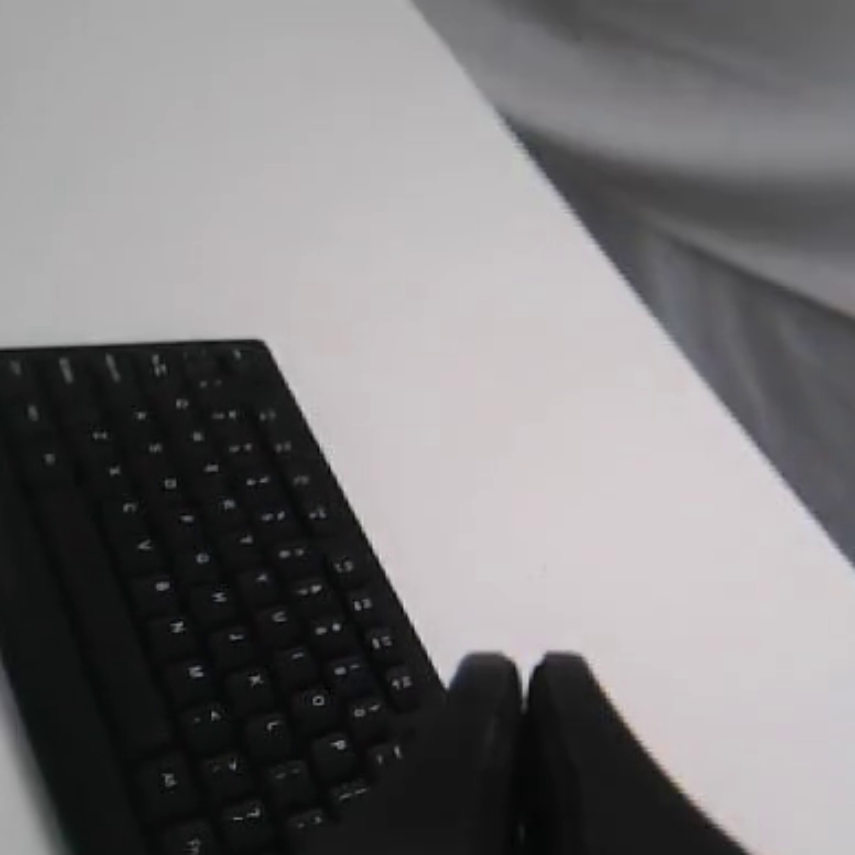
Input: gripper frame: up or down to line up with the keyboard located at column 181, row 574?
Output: You'd move down.
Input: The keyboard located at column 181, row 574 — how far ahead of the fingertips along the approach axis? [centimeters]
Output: Roughly 27.6 cm ahead of the tips.
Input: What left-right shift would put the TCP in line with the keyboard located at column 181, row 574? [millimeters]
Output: It's 123 mm left.
